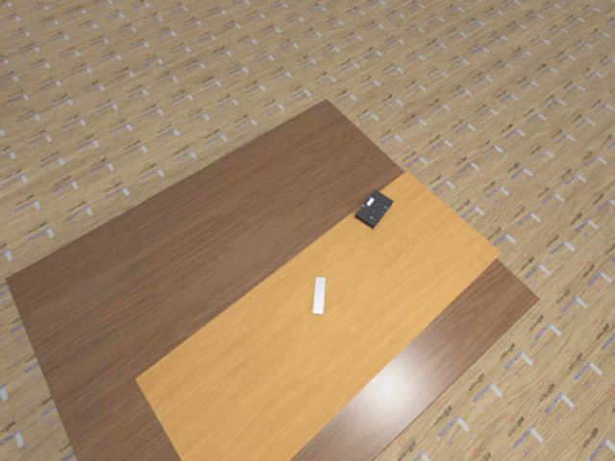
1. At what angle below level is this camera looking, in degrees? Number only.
64
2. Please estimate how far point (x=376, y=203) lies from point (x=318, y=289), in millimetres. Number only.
214
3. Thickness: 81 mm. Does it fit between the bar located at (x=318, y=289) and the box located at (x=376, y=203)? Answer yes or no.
yes
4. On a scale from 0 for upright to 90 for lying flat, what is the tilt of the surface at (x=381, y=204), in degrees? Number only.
89
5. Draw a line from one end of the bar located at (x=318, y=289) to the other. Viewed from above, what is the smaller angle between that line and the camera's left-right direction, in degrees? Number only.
85
